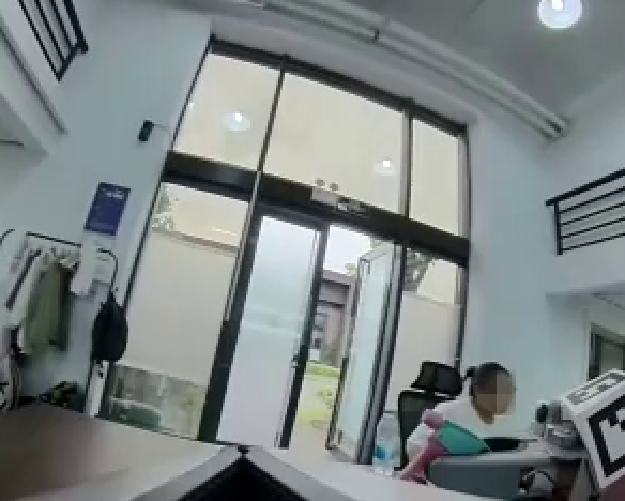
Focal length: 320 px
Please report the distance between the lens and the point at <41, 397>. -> approximately 158.6 cm
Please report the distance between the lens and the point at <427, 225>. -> approximately 361.7 cm
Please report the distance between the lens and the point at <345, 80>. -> approximately 389.0 cm
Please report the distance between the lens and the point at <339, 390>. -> approximately 336.9 cm
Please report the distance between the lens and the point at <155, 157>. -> approximately 259.7 cm
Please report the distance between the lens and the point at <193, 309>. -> approximately 266.6 cm
